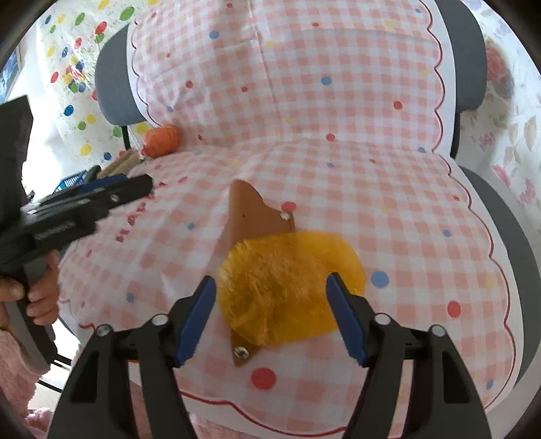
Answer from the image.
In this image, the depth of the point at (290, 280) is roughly 0.130 meters.
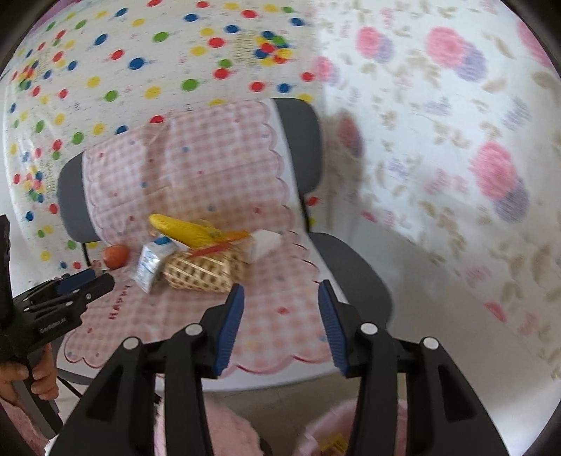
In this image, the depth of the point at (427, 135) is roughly 0.368 meters.
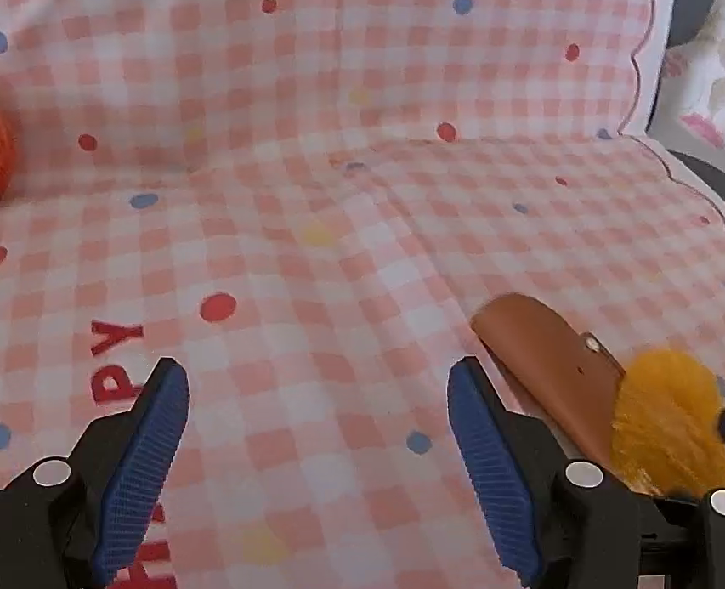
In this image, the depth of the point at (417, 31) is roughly 0.305 meters.
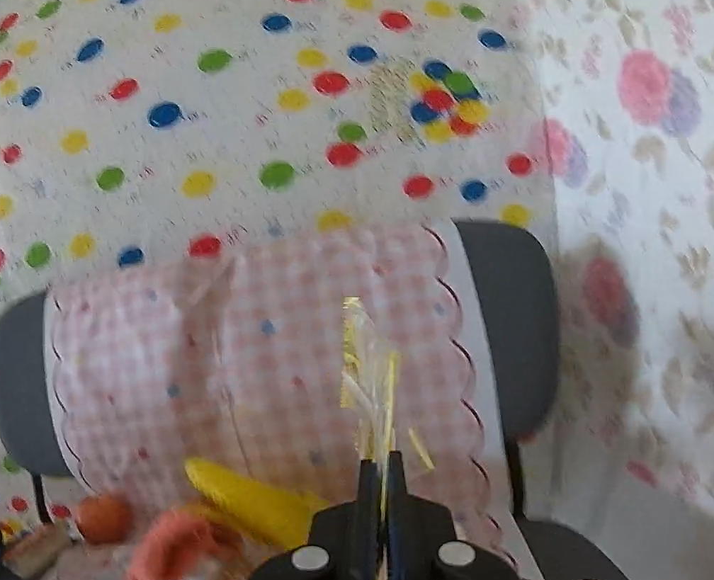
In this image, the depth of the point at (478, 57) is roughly 0.681 meters.
